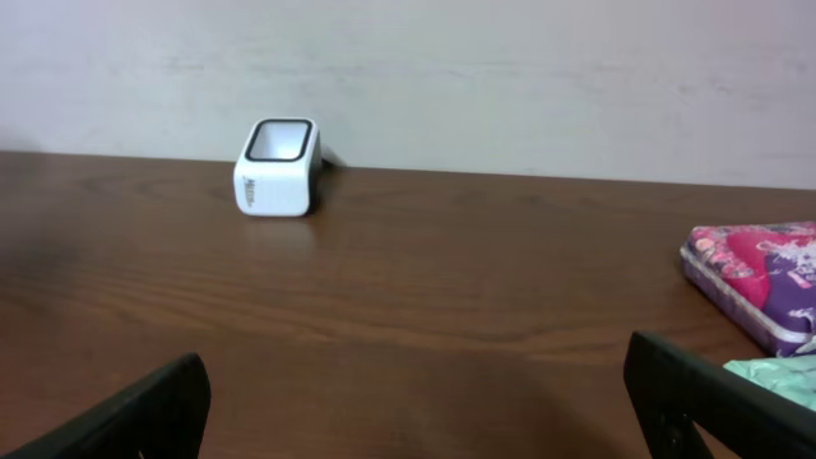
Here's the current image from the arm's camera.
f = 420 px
viewer distance to the red-purple pouch: 0.33 meters
lateral correction for the red-purple pouch: right
